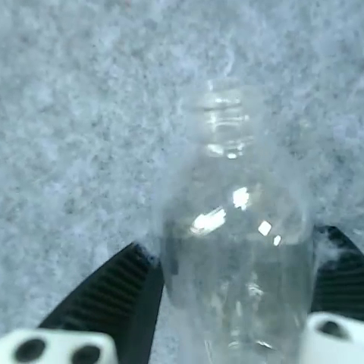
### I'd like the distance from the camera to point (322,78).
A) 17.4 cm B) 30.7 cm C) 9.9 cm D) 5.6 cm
C

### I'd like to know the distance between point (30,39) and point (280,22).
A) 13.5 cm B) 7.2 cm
B

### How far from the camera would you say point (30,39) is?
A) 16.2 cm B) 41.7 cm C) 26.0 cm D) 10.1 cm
D

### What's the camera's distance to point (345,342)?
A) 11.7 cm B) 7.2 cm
B

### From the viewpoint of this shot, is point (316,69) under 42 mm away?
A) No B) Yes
A

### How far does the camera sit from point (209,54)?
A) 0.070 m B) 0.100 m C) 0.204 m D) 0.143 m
B

